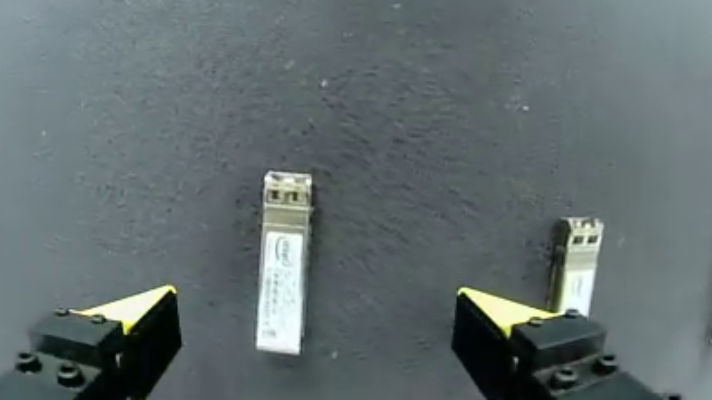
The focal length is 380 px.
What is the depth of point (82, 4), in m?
0.14
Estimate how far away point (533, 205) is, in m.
0.11
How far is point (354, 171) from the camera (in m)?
0.12
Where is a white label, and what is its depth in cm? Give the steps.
Pixel: (283, 283)
Edges: (259, 291), (303, 294)
Apparent size = sqrt((303 - 259)**2 + (294 - 291)**2) = 44 px
True size ~ 1.3 cm
Depth = focal length * true size / apparent size = 380 * 1.3 / 44 = 11.2 cm
